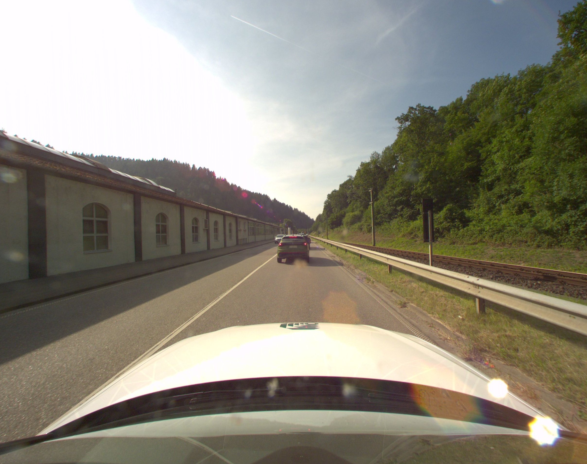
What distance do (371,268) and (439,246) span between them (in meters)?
18.6

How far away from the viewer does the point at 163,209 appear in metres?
15.9

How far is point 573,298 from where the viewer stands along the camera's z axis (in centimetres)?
458

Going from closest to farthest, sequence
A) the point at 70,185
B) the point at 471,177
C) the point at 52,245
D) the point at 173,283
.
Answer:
1. the point at 173,283
2. the point at 52,245
3. the point at 70,185
4. the point at 471,177

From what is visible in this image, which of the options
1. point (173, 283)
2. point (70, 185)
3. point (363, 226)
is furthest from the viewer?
point (363, 226)

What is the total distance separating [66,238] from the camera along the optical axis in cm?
939

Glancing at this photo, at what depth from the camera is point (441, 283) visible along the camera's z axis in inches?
180

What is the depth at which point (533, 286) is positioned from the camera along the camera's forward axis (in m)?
6.39

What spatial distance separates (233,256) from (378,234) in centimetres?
3450

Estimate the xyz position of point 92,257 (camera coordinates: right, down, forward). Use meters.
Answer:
(-8.87, 1.12, 10.52)

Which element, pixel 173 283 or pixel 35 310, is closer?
pixel 35 310

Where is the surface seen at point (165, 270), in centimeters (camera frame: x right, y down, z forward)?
(-550, 166, 1021)

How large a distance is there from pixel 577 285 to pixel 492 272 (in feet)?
7.38

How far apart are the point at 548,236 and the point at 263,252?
2006 centimetres

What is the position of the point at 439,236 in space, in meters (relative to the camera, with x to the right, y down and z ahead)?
(16.85, 0.52, 26.93)

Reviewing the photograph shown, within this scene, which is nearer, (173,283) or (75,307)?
(75,307)

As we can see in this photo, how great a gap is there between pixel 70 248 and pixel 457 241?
93.9 ft

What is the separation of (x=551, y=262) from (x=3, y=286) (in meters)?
23.4

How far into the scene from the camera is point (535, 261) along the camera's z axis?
13260 mm

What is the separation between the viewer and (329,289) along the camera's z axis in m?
6.52

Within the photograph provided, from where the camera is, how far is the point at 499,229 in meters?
18.8

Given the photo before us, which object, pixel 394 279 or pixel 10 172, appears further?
pixel 10 172

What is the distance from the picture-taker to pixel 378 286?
671 centimetres
